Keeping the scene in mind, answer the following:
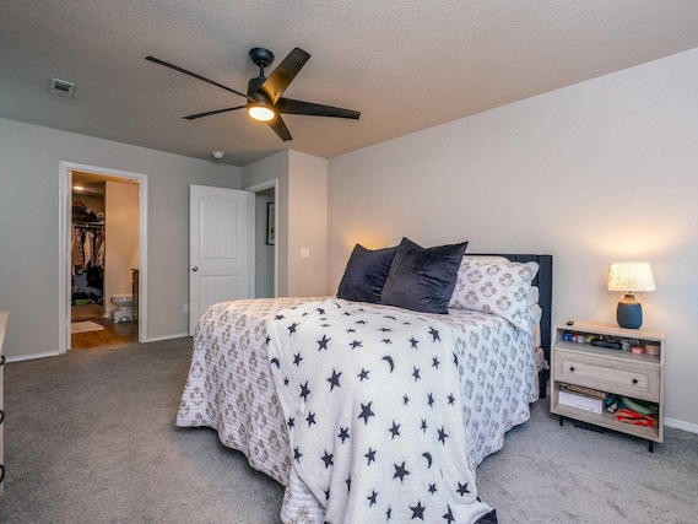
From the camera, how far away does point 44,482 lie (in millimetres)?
1751

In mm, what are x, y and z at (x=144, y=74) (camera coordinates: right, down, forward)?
(-1487, -1367, 2612)

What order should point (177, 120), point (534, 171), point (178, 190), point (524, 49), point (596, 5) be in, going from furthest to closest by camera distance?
point (178, 190) → point (177, 120) → point (534, 171) → point (524, 49) → point (596, 5)

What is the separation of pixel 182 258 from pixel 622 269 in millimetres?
4794

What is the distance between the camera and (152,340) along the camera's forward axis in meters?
4.53

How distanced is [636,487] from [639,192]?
5.97 feet

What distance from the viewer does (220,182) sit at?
16.9ft

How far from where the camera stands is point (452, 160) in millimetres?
3371

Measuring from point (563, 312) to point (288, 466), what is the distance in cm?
228

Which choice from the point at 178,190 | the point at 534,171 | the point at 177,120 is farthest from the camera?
the point at 178,190

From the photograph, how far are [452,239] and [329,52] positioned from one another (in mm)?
1954

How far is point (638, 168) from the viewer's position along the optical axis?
2.32 m

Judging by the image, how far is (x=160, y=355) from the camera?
3.91m

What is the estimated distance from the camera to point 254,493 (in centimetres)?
164

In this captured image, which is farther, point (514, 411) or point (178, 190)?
point (178, 190)

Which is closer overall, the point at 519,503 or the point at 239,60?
the point at 519,503

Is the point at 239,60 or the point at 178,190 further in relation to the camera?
the point at 178,190

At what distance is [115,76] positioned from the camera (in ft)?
8.74

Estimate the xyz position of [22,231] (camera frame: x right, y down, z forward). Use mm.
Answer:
(-3394, -319, 3793)

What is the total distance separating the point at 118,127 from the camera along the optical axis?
3723 mm

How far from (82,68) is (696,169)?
4183 millimetres

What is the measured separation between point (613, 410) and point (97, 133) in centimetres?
531

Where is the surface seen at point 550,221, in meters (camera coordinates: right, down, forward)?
(1.62, -0.32, 2.74)
